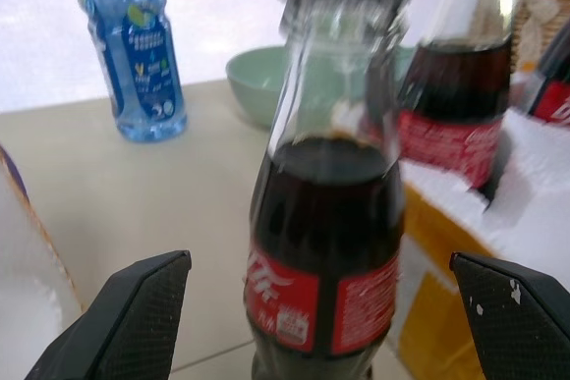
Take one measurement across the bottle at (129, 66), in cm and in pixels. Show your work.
Physical size ≈ 6.8 cm
Edge pixels: (103, 71), (175, 59)
Size in pixels = √((175 - 103)² + (71 - 59)²) = 73 px
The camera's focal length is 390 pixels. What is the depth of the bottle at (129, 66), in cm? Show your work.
Distance = focal length × physical size / size in pixels = 390 × 6.8 / 73 = 36.3 cm
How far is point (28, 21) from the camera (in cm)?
45.9
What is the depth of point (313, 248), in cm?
11.3
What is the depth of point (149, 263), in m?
0.088
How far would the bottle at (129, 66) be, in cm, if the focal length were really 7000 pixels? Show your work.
Distance = focal length × physical size / size in pixels = 7000 × 6.8 / 73 = 652.1 cm
